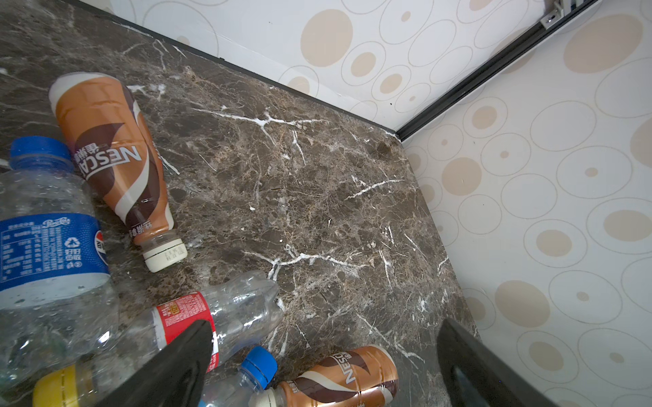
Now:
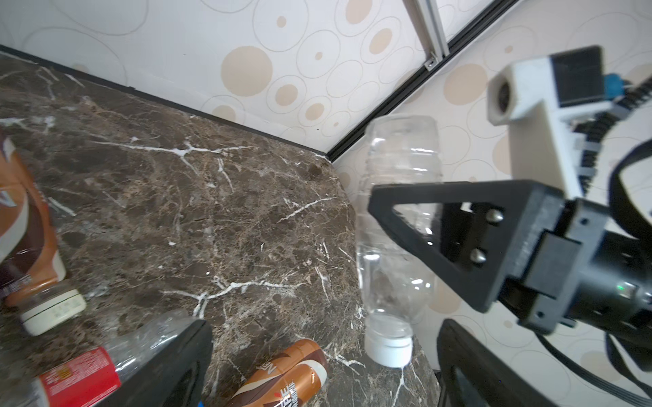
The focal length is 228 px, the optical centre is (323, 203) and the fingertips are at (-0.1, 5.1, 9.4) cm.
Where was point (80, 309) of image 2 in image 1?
[183, 256]
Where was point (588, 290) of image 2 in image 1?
out of view
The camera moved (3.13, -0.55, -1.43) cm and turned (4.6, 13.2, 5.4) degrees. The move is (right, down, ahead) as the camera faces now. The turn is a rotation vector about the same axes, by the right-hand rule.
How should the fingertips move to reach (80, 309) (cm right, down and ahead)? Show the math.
Same point in image 1: (183, 256)
Lens distortion: small
With the camera's turn undone = (183, 256) rotated by (-4.6, -13.2, -5.4) degrees = (100, 308)
Disparity in x = 100 - 80 = 20 px
Pixels from centre = 100 - 323 = -223 px
Depth = (focal length * move right - pixels from centre * move ahead) / disparity = (228 * 3.13 - (-223) * (-1.43)) / 20 = (713.64 - 318.89) / 20 = 394.75 / 20 = 19.7 cm
Right of the camera: about -21.1 cm
Down from the camera: about 8.6 cm
Offset = (right, down, depth) - fingertips = (-21.1, 8.6, 19.7) - (-0.1, 5.1, 9.4) = (-21.0, 3.5, 10.3) cm
Between the fingers? no
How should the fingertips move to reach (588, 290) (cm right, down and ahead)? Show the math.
Same point in image 1: out of view, so can't triangulate
Estimated depth: about 11.8 cm
Right of the camera: about 13.8 cm
Down from the camera: about 4.2 cm
Offset = (right, down, depth) - fingertips = (13.8, 4.2, 11.8) - (-0.1, 5.1, 9.4) = (13.9, -0.9, 2.4) cm
Between the fingers? no
